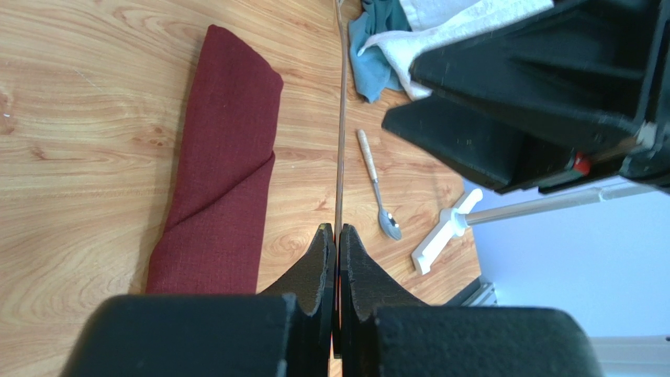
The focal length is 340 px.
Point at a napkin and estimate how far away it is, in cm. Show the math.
Location: (220, 173)
Edge pixels: (179, 159), (271, 172)
Size in pixels = √((271 - 179)² + (172 - 159)²) = 93 px
Real size ≈ 8.4 cm
Distance from the camera = focal length × real size / size in pixels = 340 × 8.4 / 93 = 30.7 cm
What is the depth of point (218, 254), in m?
0.267
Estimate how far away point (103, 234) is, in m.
0.229
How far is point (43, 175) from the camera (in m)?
0.211
